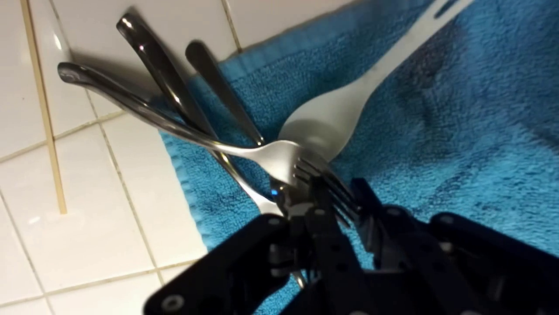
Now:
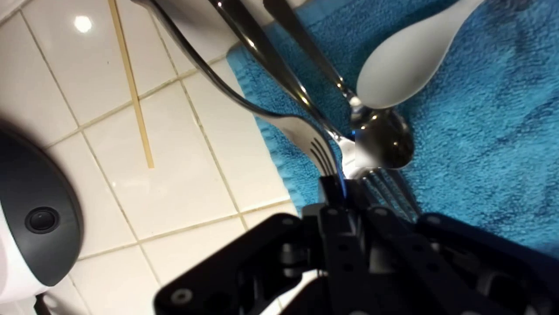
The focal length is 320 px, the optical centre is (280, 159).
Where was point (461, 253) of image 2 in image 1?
on the gripper
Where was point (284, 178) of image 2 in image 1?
[203, 235]
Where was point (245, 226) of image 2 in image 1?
[162, 281]
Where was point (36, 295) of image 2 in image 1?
out of view
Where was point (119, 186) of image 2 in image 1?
[26, 231]
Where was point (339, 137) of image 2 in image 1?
[258, 196]
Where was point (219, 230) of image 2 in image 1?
[134, 286]
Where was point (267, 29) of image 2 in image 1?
[189, 81]
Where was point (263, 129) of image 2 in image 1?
[183, 182]
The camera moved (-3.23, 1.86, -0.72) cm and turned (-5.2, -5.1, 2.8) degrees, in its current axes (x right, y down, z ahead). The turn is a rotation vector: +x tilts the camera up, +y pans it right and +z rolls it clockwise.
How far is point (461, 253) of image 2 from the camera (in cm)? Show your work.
Match in image 1: it moves with the camera, so can't triangulate
Depth by eye ≈ 10.9 cm
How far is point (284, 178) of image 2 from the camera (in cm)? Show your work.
Match in image 1: (203, 235)
Lens distortion: small
With the camera's turn undone = (203, 235) rotated by (5.2, 5.1, -2.8) degrees = (237, 207)
Parallax in x = 237 - 284 = -47 px
Pixels from centre = 237 - 280 = -43 px
Depth = (focal length × move right - pixels from centre × move ahead) / parallax = (320 × (-3.23) - (-43) × (-0.72)) / (-47) = (-1033.6 - 30.96) / (-47) = -1064.56 / (-47) = 22.7 cm
